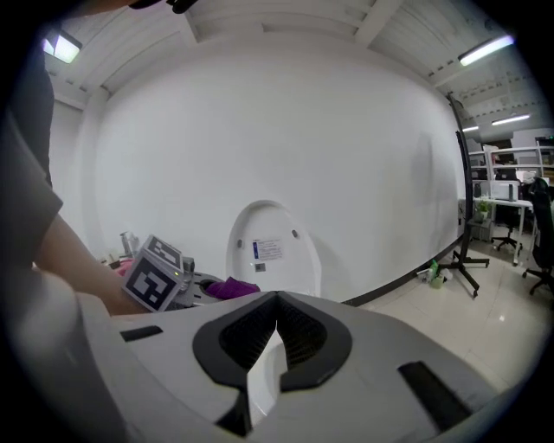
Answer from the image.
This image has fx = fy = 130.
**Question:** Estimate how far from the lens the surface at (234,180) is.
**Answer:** 70.0cm, roughly.

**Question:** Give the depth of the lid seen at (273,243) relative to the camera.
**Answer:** It's 63.4cm away.

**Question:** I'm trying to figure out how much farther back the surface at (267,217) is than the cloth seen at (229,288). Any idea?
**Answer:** That's about 43.7cm.

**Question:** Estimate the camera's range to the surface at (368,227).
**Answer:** 85.7cm.

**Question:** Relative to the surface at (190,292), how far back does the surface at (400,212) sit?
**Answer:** Depth difference is 70.1cm.

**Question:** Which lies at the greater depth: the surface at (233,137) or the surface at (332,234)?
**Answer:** That would be the surface at (332,234).

